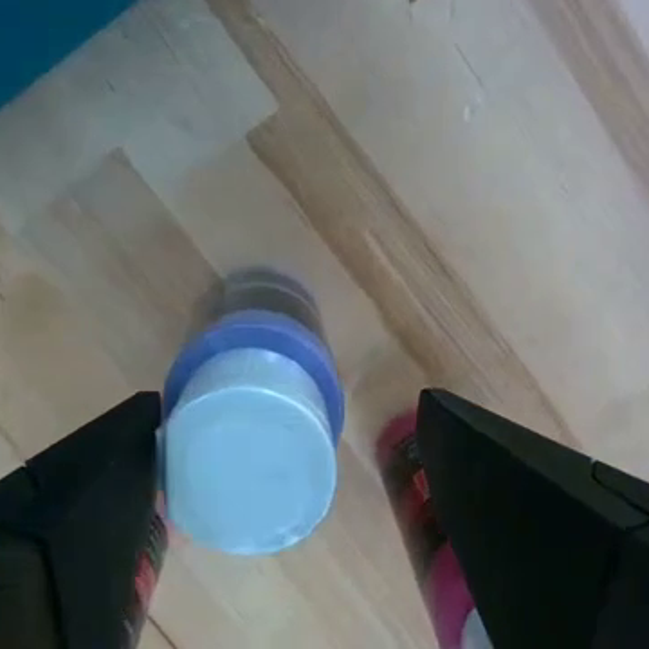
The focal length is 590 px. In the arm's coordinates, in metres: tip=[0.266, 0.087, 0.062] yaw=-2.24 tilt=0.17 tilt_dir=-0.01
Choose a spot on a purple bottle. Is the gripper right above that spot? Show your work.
Purple bottle: at (255, 433)
Where the gripper would land: (303, 421)
Gap right in the picture: about -0.005 m
Gap up in the picture: about 0.008 m (as if seen from straight overhead; perspective puts the point's pixel below the landing spot)
Picture right, in the arm's axes = (cos(yaw), sin(yaw)) = (cos(-2.24), sin(-2.24)) = (-0.620, -0.784)
Picture up, in the arm's axes = (-sin(yaw), cos(yaw)) = (0.784, -0.620)
Move = gap right * picture right + gap up * picture up = -0.005 * (-0.620, -0.784) + 0.008 * (0.784, -0.620) = (0.009, -0.001) m
New position = tip + move = (0.266, 0.087) + (0.009, -0.001) = (0.275, 0.086) m
Distance to move = sqrt(0.009^2 + (-0.001)^2) = 0.009 m
Lined up (within 0.02 m)? 0.009 < 0.02, so yes
